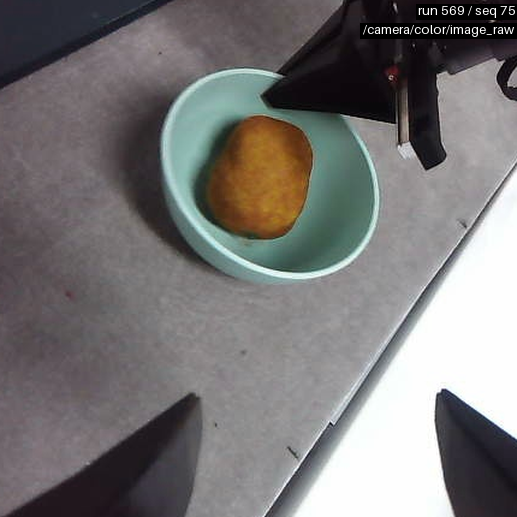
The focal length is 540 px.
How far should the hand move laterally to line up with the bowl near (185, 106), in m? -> left: 0.068 meters
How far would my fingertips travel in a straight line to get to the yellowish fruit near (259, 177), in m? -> 0.182 meters
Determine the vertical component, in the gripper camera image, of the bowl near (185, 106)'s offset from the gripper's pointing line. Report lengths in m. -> up: 0.055 meters
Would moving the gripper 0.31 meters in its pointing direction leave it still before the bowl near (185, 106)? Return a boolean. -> false
